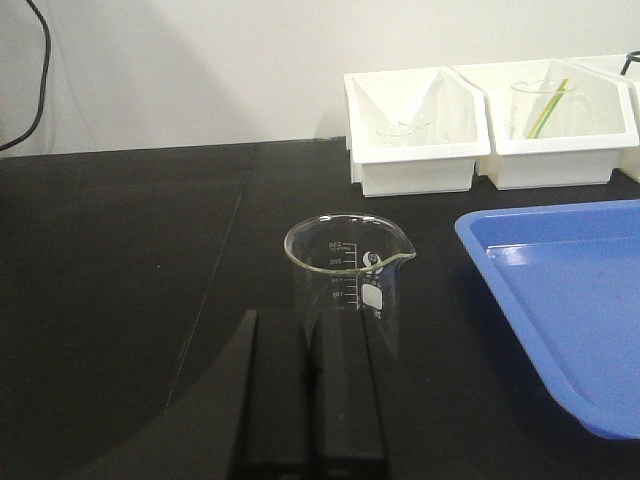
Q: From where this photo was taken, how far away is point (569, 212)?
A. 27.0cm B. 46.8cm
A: B
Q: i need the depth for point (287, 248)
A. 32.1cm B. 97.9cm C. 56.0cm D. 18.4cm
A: A
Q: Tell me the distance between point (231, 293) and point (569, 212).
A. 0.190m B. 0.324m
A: B
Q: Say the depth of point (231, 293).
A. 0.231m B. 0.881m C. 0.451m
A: C
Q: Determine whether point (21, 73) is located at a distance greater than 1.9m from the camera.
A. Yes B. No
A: B
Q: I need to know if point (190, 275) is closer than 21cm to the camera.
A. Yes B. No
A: B
